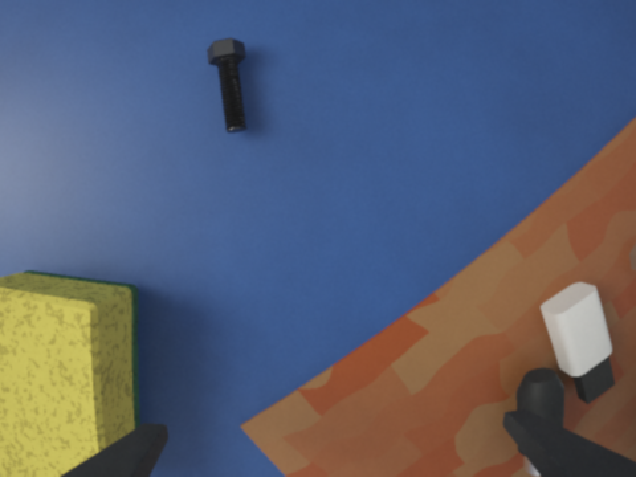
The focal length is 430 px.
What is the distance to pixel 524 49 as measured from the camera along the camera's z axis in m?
0.16

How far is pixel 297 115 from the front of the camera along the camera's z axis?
0.16m

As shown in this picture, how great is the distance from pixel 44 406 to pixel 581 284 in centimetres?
21.3

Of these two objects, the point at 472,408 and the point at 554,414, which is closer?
the point at 554,414

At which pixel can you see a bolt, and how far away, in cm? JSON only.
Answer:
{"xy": [229, 80], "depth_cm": 14.5}

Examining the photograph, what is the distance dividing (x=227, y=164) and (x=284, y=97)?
33 mm

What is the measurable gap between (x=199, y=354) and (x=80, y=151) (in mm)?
96

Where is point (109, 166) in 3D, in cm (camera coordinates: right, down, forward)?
(-8.2, -2.9, 15.6)

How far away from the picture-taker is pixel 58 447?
0.12 meters

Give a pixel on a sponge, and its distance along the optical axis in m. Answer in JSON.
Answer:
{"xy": [56, 369], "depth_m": 0.122}

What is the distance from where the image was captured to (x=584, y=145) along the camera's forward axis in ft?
0.53

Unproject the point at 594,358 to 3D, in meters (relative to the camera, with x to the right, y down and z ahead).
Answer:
(0.114, 0.049, 0.148)

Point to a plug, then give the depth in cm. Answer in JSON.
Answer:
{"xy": [541, 400], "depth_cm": 14.6}

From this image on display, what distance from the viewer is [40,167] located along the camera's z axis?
15.5 cm

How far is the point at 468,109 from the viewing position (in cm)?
15.9

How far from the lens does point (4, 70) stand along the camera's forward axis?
0.15m

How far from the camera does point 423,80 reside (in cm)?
15.7

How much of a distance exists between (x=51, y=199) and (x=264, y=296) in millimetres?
99
